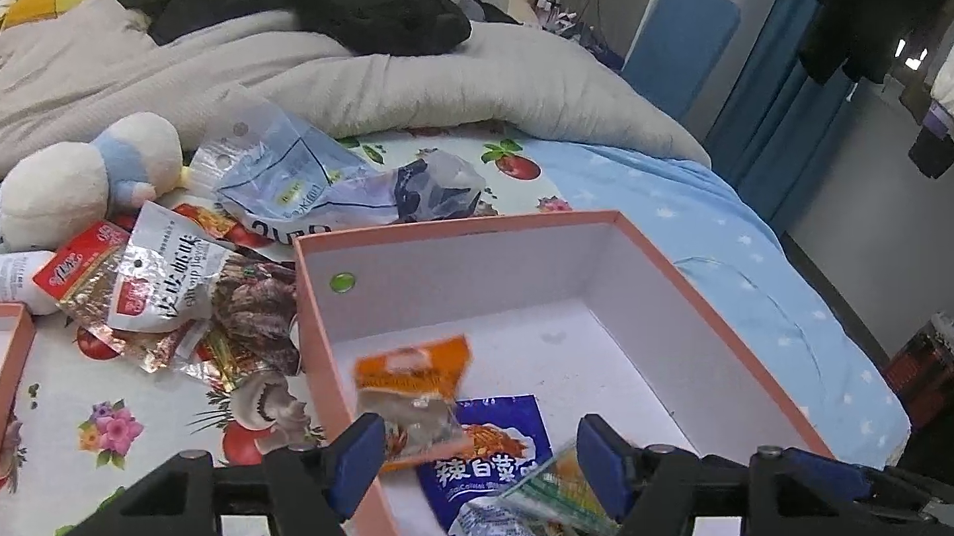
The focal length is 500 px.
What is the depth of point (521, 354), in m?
0.46
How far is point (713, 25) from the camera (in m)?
1.37
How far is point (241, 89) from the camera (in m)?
0.48
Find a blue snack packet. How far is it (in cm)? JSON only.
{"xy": [507, 432], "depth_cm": 39.2}
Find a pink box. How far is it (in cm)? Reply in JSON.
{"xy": [573, 313], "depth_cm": 52.0}
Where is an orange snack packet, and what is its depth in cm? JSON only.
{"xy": [408, 384], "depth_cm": 34.4}
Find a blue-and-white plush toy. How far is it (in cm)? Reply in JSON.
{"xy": [95, 173], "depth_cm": 35.8}
